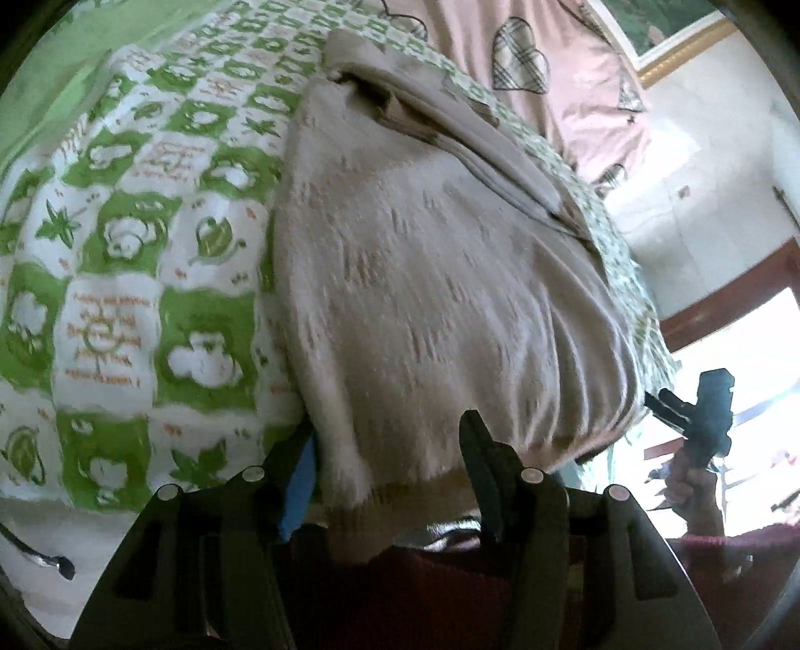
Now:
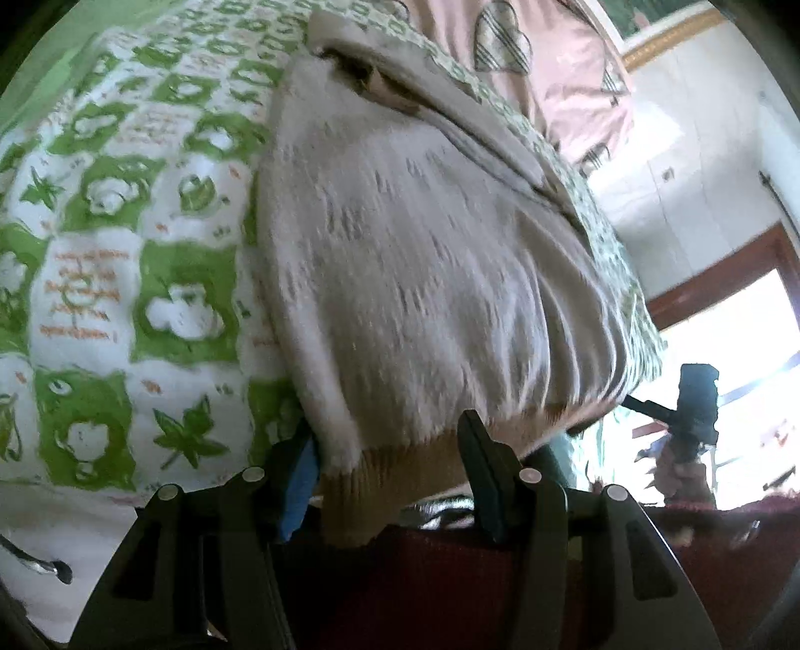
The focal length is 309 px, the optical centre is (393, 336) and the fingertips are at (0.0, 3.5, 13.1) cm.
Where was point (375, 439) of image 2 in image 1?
[383, 478]
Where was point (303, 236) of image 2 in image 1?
[319, 283]
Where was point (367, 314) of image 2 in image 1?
[380, 362]
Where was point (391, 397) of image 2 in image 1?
[400, 439]
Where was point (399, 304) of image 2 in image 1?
[412, 350]
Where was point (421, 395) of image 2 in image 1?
[429, 436]
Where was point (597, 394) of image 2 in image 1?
[606, 424]
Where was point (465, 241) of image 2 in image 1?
[480, 279]
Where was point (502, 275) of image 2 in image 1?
[515, 313]
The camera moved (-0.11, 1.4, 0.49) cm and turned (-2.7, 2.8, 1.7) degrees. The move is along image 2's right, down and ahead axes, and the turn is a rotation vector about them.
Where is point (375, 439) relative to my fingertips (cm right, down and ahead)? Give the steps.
Same point in image 1: (383, 478)
Lens distortion: too large to triangulate
Depth ~ 12.1 cm
Right of the camera ~ -0.7 cm
Down from the camera ~ 4.2 cm
From the fingertips = (right, down, depth) - fingertips = (-0.7, 4.2, 12.1) - (0.0, 3.5, 13.1) = (-0.7, 0.7, -1.0) cm
Would closing now pinch that exact spot? yes
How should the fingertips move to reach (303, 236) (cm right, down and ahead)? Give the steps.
Same point in image 1: (319, 283)
Lens distortion: too large to triangulate
Depth ~ 11.6 cm
Right of the camera ~ -3.6 cm
Down from the camera ~ -4.0 cm
From the fingertips = (right, down, depth) - fingertips = (-3.6, -4.0, 11.6) - (0.0, 3.5, 13.1) = (-3.6, -7.5, -1.5) cm
Would closing now pinch that exact spot? no
